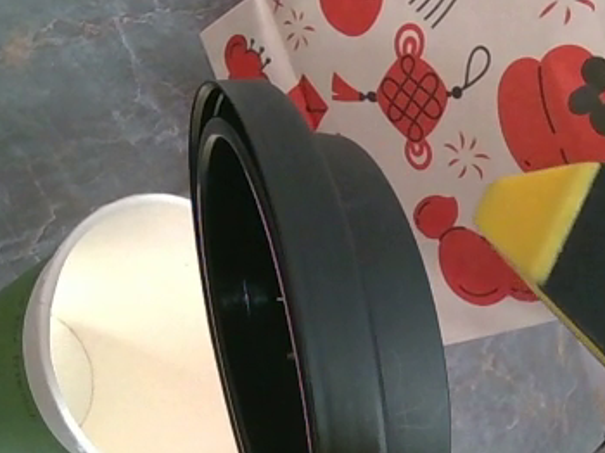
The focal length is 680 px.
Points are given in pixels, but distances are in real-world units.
Input: distance between point (x=272, y=28) and point (x=353, y=403)?
Output: roughly 12.7 inches
Input: Between point (x=76, y=111) and point (x=320, y=66), how far is it?
Output: roughly 4.8 inches
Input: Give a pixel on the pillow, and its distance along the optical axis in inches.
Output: can't see any pillow
Input: Locate a black lid with one point.
Output: (x=351, y=332)
